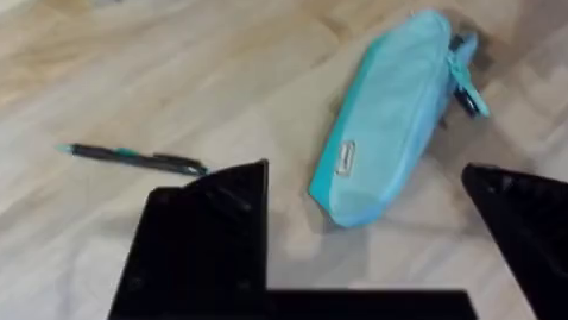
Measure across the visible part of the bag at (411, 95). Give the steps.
True size: about 22.5 cm
Edge pixels: (309, 192), (475, 36)
Size in the image = sqrt((475 - 309)^2 + (192 - 36)^2) = 228 px
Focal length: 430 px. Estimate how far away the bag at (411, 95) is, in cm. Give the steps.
Distance from the camera = focal length * true size / size in the image = 430 * 22.5 / 228 = 42.4 cm
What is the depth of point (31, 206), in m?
0.40
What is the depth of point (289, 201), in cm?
43.5
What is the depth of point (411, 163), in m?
0.38
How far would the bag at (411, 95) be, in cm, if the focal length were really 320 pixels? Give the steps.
Distance from the camera = focal length * true size / size in the image = 320 * 22.5 / 228 = 31.6 cm
